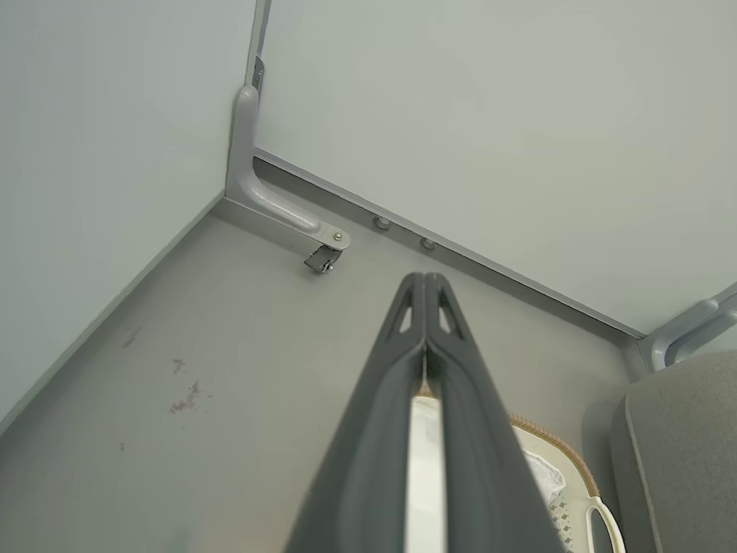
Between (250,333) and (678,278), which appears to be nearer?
(250,333)

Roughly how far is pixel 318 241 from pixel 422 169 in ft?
0.736

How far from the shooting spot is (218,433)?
48.5 centimetres

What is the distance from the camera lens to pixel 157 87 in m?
0.344

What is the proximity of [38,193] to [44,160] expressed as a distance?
0.025 metres

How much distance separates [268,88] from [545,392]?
29.06 inches

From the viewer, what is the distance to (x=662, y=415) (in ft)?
1.675

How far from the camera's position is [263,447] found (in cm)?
49.1

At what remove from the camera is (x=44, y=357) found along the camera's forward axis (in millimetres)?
376

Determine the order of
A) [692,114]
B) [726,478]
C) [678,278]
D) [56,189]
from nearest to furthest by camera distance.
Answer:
[56,189], [726,478], [692,114], [678,278]

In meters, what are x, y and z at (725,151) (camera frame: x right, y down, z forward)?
(0.556, -0.195, 0.500)

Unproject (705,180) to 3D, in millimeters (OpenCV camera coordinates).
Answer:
(556, -157, 538)

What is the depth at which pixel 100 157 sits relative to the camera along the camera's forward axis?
1.052 ft

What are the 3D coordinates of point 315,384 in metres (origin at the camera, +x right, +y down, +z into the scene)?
(-0.075, 0.156, 0.562)

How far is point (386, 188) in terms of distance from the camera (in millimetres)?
698

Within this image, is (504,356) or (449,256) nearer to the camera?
(504,356)

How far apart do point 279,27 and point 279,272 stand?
37.7 cm

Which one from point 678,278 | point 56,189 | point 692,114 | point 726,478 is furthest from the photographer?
point 678,278

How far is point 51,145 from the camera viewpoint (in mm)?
269

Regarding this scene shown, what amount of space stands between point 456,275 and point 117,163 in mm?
634

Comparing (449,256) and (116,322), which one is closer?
(116,322)

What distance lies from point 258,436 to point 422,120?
20.41 inches

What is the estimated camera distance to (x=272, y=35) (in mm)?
558
